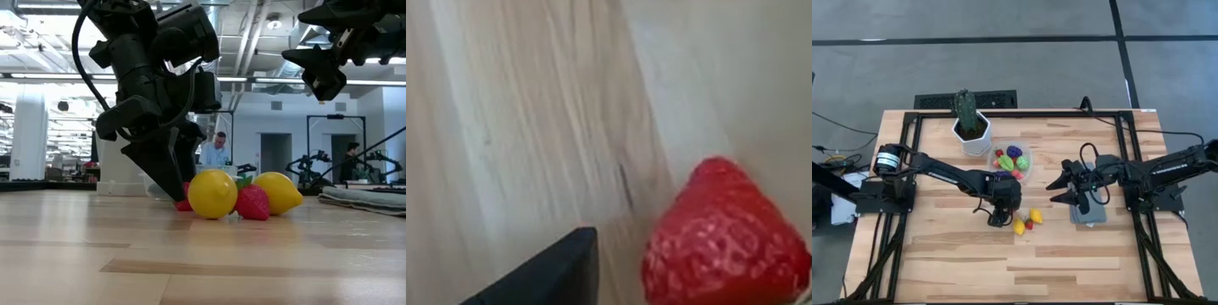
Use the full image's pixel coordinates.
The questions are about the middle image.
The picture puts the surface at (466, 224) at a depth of 0.128 m.
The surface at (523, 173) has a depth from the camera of 0.127 m.
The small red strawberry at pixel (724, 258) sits 0.091 m from the camera.
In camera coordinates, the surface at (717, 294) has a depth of 0.090 m.
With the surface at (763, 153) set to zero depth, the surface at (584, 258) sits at -0.028 m.
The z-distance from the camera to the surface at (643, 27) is 0.127 m.
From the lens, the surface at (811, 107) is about 0.120 m away.
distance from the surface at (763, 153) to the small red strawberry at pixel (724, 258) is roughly 0.037 m
